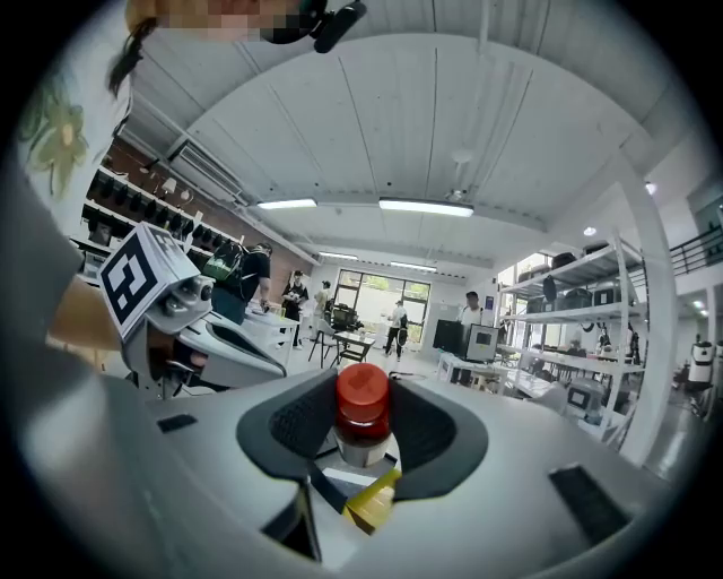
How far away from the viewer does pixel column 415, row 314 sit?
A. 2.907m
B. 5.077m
B. 5.077m
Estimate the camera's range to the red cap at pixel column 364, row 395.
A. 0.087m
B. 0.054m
A. 0.087m
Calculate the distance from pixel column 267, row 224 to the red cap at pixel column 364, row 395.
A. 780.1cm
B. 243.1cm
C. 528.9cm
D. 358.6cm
C. 528.9cm
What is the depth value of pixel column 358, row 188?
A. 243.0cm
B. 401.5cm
A. 243.0cm
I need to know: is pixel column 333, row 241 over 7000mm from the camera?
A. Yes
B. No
B. No
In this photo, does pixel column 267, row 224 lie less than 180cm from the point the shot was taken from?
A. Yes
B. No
B. No
